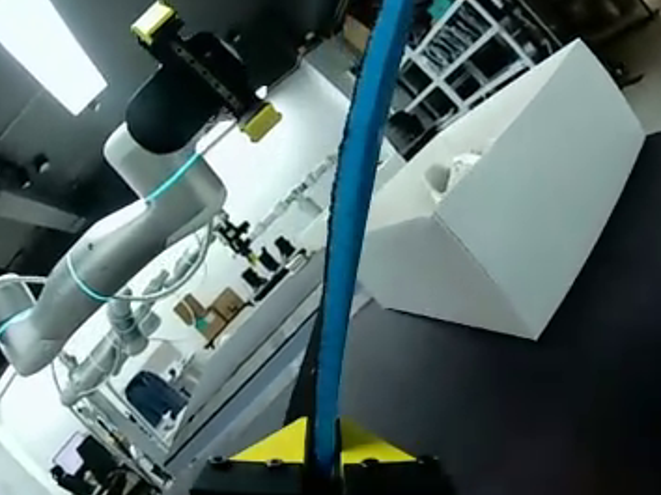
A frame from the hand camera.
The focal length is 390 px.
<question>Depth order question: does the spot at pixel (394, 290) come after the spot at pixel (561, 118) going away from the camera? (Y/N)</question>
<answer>Y</answer>
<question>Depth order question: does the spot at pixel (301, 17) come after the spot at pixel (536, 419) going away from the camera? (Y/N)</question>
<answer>Y</answer>
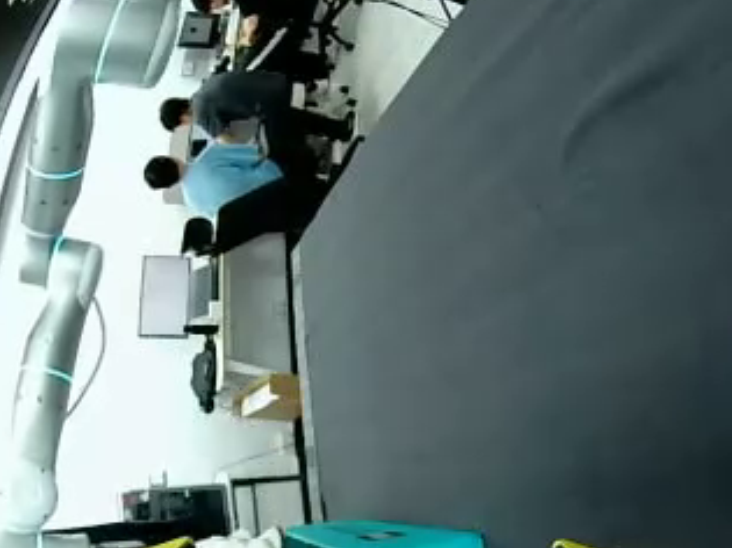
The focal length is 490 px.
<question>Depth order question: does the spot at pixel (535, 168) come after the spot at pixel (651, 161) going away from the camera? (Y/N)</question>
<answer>Y</answer>
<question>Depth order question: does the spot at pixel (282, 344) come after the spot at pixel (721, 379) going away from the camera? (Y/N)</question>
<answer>Y</answer>
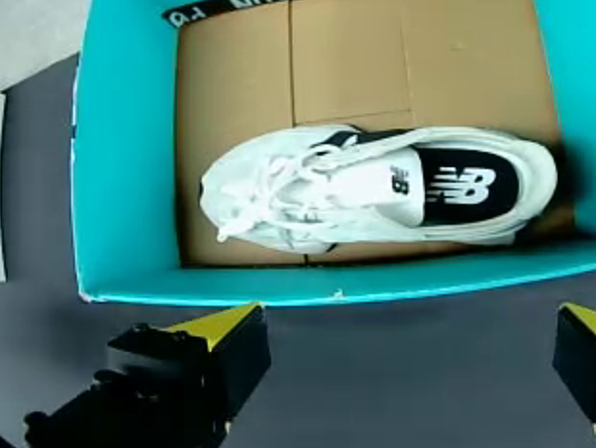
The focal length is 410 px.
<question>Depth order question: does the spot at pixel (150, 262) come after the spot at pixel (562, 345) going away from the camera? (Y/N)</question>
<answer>Y</answer>
